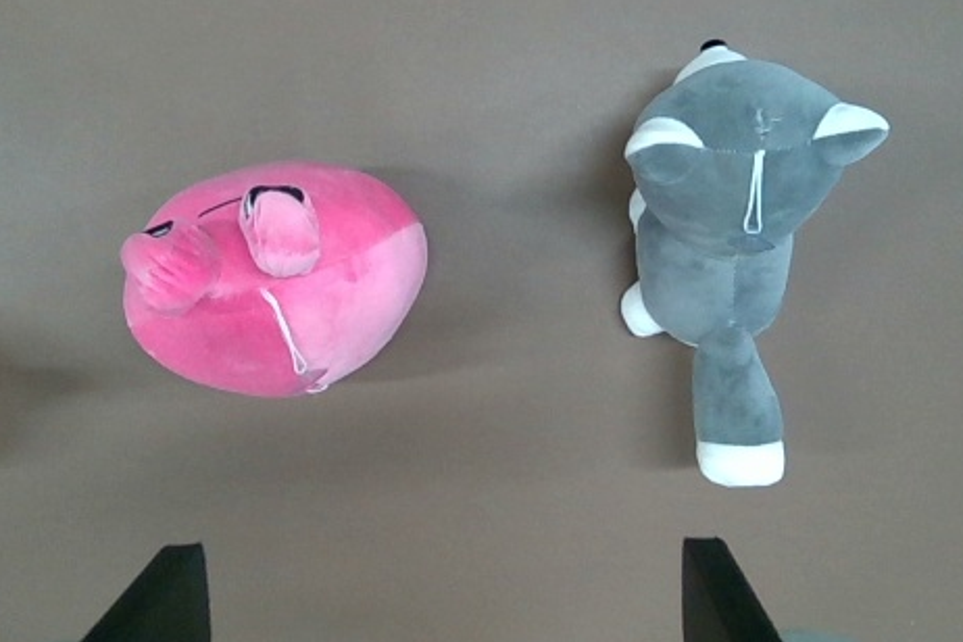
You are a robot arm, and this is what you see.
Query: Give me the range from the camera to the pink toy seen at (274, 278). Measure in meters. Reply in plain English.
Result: Its depth is about 0.428 meters.
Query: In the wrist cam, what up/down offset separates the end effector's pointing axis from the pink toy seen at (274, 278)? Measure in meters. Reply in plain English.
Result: Target offset 0.020 meters up.
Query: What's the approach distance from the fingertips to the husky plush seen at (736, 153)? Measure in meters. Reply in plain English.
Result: Approx. 0.275 meters.
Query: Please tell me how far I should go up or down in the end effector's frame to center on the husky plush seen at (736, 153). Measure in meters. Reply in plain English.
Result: 0.086 meters up relative to the gripper axis.
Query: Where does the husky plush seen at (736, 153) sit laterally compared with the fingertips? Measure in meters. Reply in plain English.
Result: 0.139 meters to the right.
